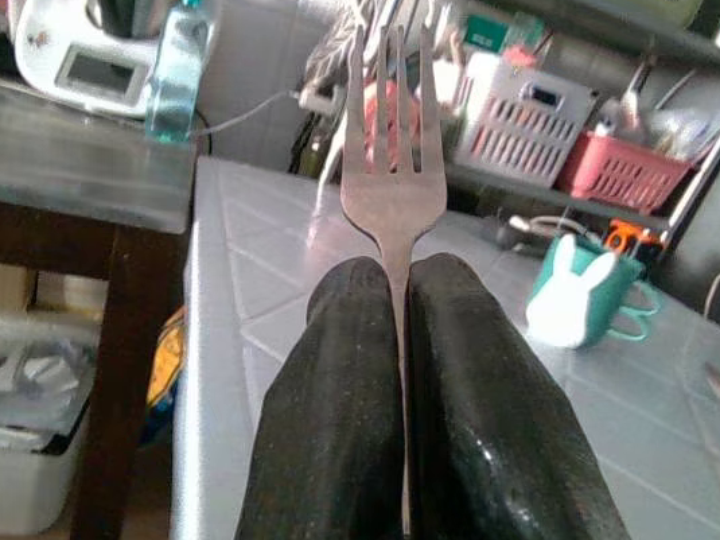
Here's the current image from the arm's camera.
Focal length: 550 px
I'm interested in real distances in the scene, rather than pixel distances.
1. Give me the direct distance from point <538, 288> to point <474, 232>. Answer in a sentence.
The direct distance between point <538, 288> and point <474, 232> works out to 0.340 metres.
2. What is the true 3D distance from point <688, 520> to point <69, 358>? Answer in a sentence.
The segment joining point <688, 520> and point <69, 358> has a length of 0.973 metres.
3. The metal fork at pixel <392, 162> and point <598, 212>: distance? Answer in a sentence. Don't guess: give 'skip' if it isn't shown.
A straight line from the metal fork at pixel <392, 162> to point <598, 212> would be 1.069 metres long.
